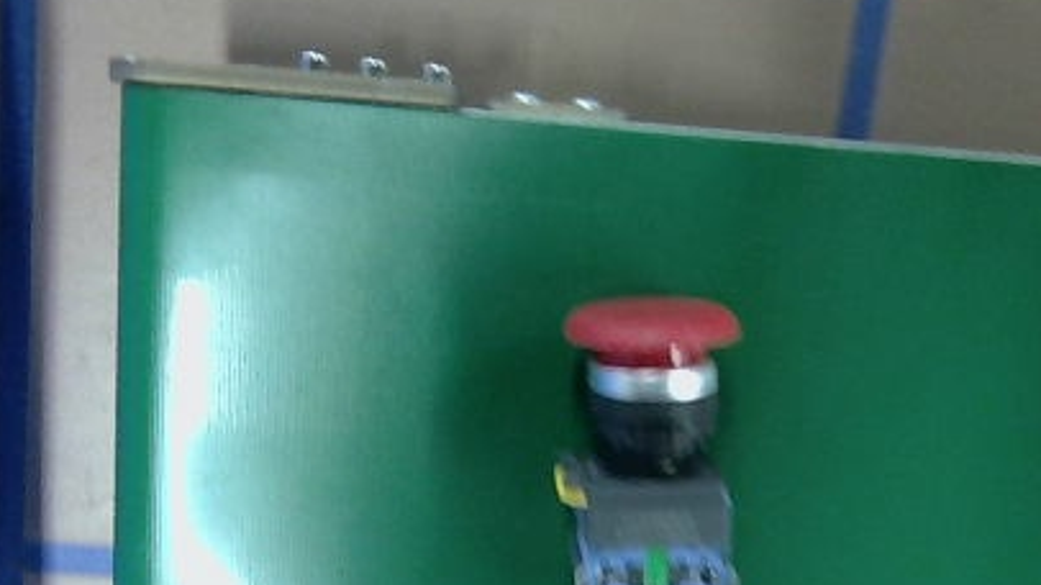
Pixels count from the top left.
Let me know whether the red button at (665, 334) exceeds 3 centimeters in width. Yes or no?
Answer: No
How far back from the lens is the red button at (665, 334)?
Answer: The camera is separated from the red button at (665, 334) by 279 millimeters.
